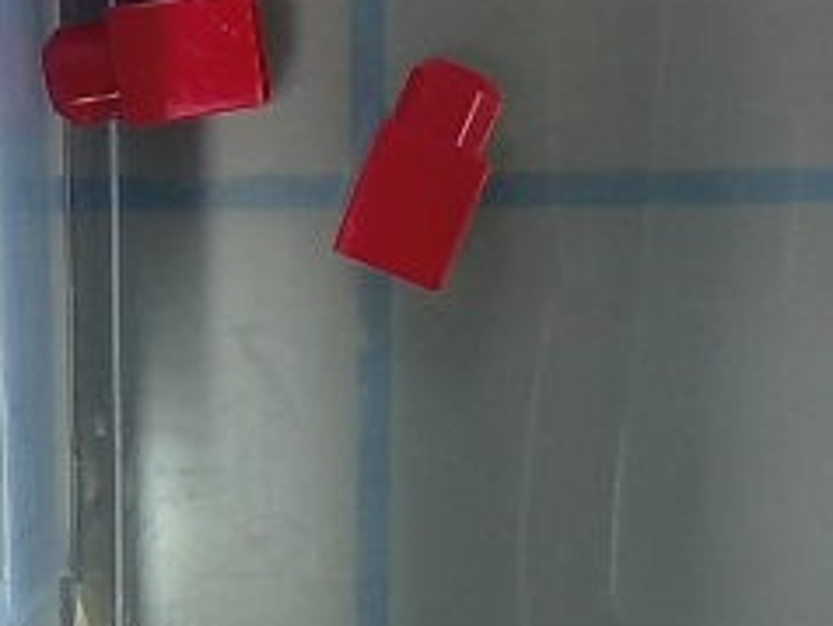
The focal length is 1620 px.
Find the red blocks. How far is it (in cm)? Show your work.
Position in the image: (425, 176)
Opposite edges: (383, 275), (470, 68)
Apparent span = sqrt((470 - 383)^2 + (275 - 68)^2) = 225 px
True span ≈ 5.8 cm
Depth = focal length * true span / apparent span = 1620 * 5.8 / 225 = 41.8 cm
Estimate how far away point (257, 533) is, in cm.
47.5
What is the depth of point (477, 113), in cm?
42.1
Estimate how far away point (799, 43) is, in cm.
44.3
